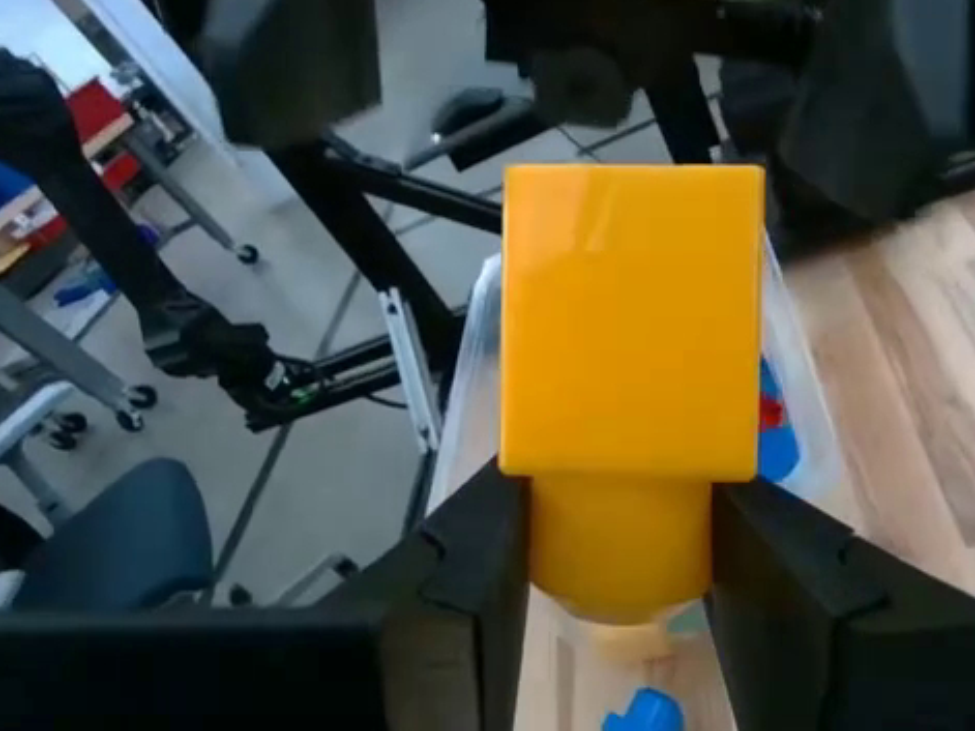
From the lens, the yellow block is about 8.1 cm away.
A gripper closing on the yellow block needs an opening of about 3.2 cm.
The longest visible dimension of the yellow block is 6.0 cm.
